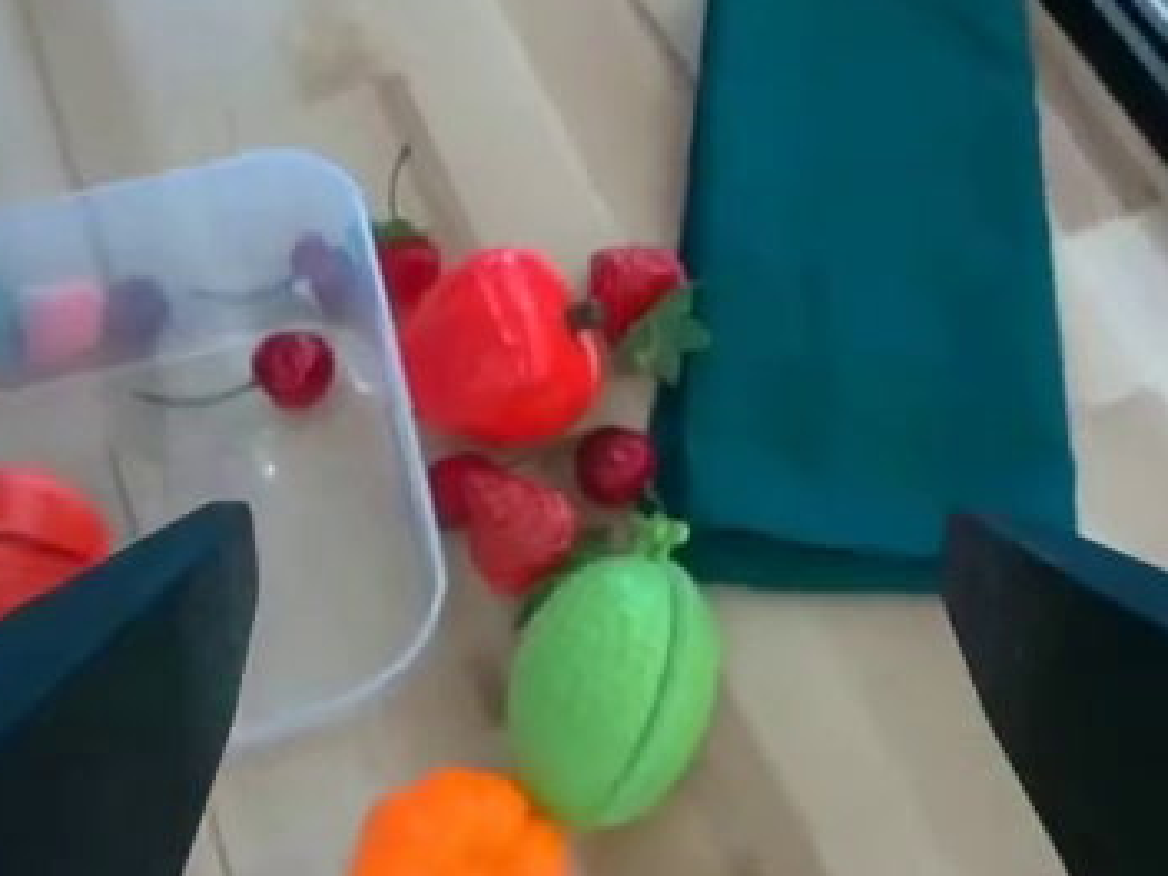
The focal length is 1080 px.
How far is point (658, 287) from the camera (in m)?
0.321
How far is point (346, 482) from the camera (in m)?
0.324
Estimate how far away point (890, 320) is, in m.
0.336
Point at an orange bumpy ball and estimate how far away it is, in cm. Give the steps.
Location: (462, 867)
Endpoints: (350, 866), (569, 866)
Span in pixels = 569 − 350 = 219 px
Actual span ≈ 5.2 cm
Distance from the camera = focal length × actual span ÷ span in pixels = 1080 × 5.2 ÷ 219 = 25.6 cm
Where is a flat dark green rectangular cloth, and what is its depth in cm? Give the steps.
Location: (877, 237)
Endpoints: (681, 253), (1050, 253)
Span in pixels = 1050 − 681 = 369 px
Actual span ≈ 11.8 cm
Distance from the camera = focal length × actual span ÷ span in pixels = 1080 × 11.8 ÷ 369 = 34.5 cm
